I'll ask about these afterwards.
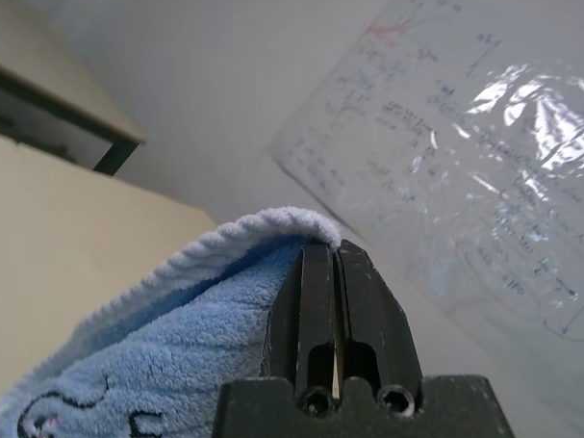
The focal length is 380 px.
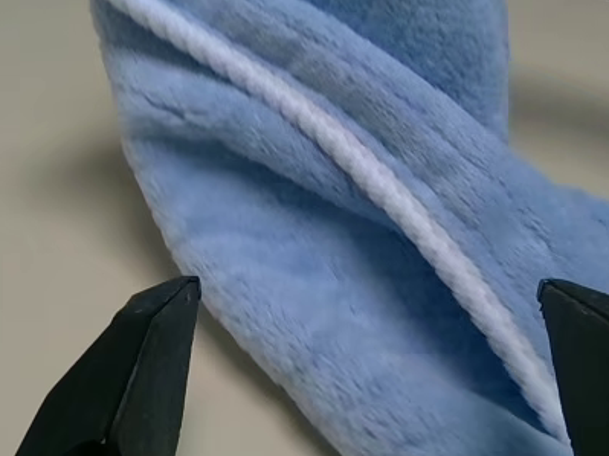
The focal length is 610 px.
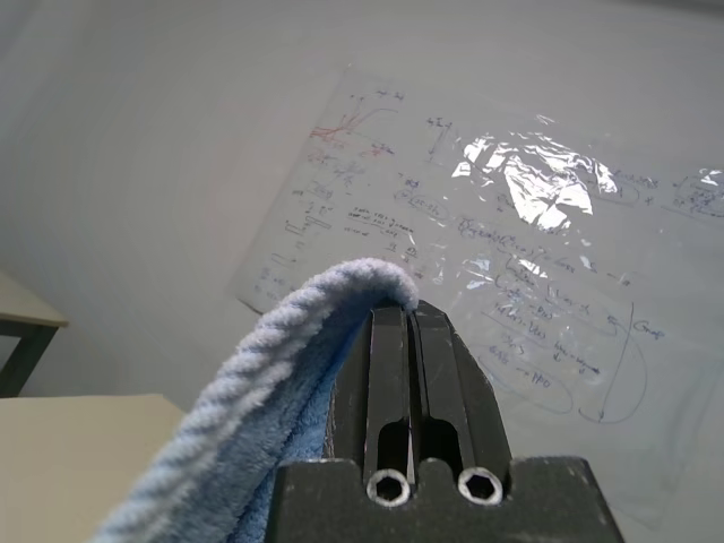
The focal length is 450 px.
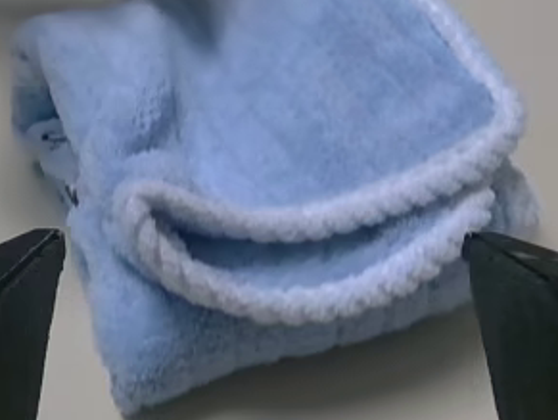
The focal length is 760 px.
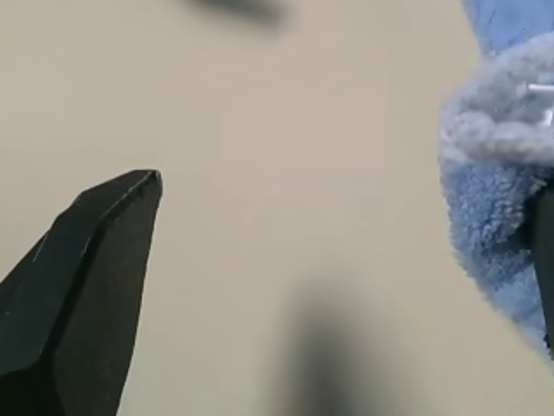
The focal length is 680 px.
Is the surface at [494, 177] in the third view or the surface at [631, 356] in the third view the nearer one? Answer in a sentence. The nearer to the camera, of the surface at [494, 177] in the third view and the surface at [631, 356] in the third view, is the surface at [631, 356] in the third view.
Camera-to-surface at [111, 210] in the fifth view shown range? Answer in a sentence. The image puts the surface at [111, 210] in the fifth view shown at a depth of 3.9 inches.
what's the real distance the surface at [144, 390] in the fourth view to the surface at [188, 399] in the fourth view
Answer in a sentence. From the surface at [144, 390] in the fourth view to the surface at [188, 399] in the fourth view it is 0.6 inches.
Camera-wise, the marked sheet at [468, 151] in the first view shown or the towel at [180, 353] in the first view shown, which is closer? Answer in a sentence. Of the two, the marked sheet at [468, 151] in the first view shown and the towel at [180, 353] in the first view shown, the one nearest the camera is the towel.
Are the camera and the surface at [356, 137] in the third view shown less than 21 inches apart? No
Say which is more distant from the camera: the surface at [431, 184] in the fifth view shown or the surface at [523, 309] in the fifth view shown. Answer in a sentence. Between the surface at [431, 184] in the fifth view shown and the surface at [523, 309] in the fifth view shown, the one lying at greater depth is the surface at [431, 184] in the fifth view shown.
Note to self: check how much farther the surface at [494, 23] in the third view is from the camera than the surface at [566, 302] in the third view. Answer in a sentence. The extra depth of the surface at [494, 23] in the third view over the surface at [566, 302] in the third view is 7.8 inches.
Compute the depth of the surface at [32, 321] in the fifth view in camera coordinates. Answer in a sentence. Relative to the camera, the surface at [32, 321] in the fifth view sits at a depth of 3.1 inches.
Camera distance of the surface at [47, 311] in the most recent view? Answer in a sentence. The distance from the camera to the surface at [47, 311] in the most recent view is 3.2 inches.
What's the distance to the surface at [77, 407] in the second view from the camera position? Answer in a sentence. Along the camera's viewing axis, the surface at [77, 407] in the second view is 3.0 inches out.
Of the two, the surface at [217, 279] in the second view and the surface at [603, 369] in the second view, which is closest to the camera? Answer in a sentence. Looking at the surface at [217, 279] in the second view and the surface at [603, 369] in the second view, the camera sits closer to the surface at [603, 369] in the second view.
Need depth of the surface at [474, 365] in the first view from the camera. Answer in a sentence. Relative to the camera, the surface at [474, 365] in the first view sits at a depth of 40.4 inches.
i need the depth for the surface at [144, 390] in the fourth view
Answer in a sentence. Seen from the camera, the surface at [144, 390] in the fourth view lies at a depth of 6.6 inches.
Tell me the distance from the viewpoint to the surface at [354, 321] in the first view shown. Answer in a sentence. The estimated depth of the surface at [354, 321] in the first view shown from the camera is 3.3 inches.
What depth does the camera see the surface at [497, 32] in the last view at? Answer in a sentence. The surface at [497, 32] in the last view lies at roughly 6.5 inches from the camera.
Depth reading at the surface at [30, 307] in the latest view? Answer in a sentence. The range from the camera to the surface at [30, 307] in the latest view is 3.2 inches.
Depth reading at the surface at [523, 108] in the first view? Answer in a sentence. The distance from the camera to the surface at [523, 108] in the first view is 42.7 inches.
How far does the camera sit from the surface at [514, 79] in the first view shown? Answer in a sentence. The range from the camera to the surface at [514, 79] in the first view shown is 43.6 inches.
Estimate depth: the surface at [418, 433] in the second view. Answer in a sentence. The estimated depth of the surface at [418, 433] in the second view from the camera is 5.6 inches.
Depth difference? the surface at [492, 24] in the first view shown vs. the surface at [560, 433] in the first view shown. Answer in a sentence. Seen from the camera, the surface at [492, 24] in the first view shown lies further off than the surface at [560, 433] in the first view shown by about 8.8 inches.
